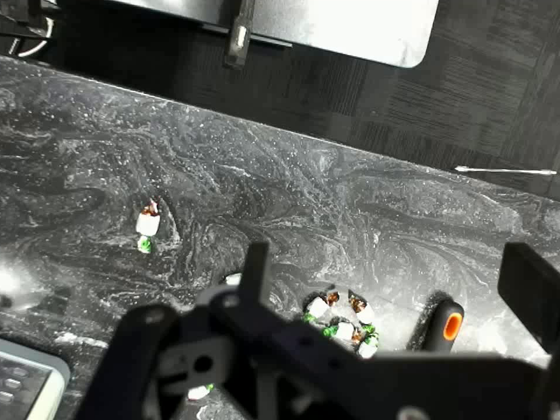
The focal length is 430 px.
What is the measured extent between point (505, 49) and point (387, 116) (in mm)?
439

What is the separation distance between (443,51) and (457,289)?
99.3 centimetres

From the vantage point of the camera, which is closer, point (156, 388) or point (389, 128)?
point (156, 388)

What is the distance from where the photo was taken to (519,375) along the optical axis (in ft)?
0.286

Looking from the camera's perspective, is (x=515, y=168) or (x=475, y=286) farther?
(x=515, y=168)

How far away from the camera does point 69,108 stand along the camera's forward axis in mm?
423

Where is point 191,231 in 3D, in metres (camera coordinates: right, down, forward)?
(-0.098, 0.024, 0.482)

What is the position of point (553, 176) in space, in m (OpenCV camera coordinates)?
(1.002, -0.123, 1.519)

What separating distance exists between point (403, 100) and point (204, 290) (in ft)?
3.481

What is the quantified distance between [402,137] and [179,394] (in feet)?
4.496

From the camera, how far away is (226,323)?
0.351 feet

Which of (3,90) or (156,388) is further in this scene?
(3,90)

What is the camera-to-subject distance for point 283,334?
94 mm

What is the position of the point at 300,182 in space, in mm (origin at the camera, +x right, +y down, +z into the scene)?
(23, -31, 487)

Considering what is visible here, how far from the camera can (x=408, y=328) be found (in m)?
0.579

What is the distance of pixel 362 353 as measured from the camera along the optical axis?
57.0 cm

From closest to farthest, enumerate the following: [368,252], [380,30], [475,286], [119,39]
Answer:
[380,30]
[368,252]
[475,286]
[119,39]

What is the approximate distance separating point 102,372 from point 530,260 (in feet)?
0.421

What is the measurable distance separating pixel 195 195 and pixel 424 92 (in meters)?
1.097

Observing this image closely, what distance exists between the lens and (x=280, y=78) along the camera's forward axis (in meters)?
1.262

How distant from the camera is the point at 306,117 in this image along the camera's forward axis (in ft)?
4.296

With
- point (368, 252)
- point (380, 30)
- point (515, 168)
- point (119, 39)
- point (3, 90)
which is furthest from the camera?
point (515, 168)

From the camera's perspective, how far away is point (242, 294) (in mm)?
121
